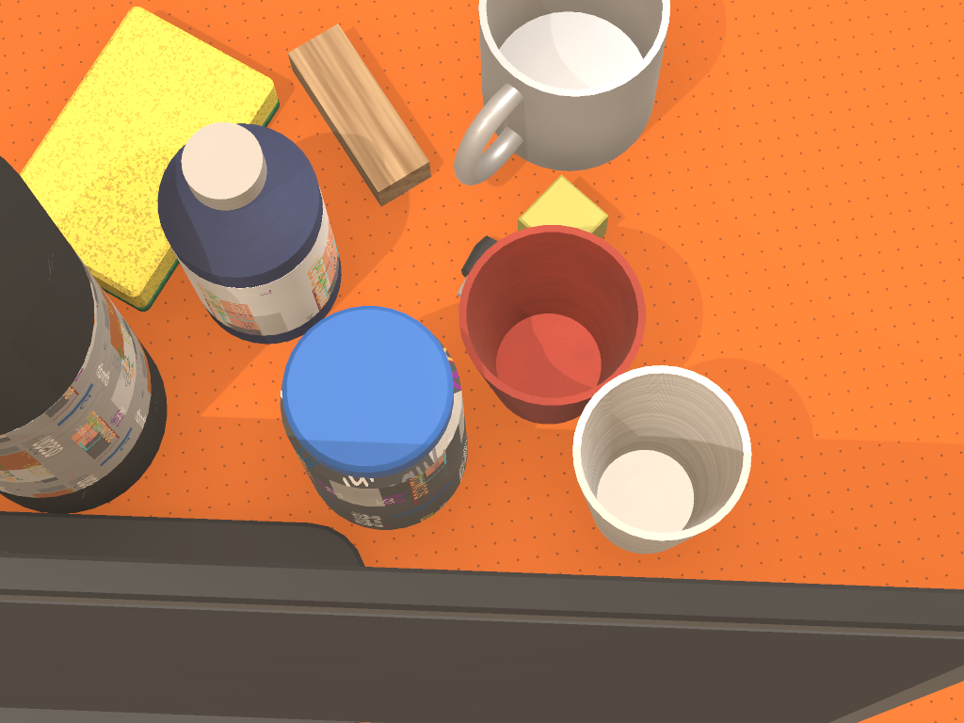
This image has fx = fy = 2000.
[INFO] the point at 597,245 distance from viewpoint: 79.1 centimeters
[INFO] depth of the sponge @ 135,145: 86.7 centimeters
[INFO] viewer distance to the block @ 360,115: 87.6 centimeters
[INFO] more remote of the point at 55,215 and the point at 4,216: the point at 55,215
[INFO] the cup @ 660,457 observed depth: 85.4 centimeters
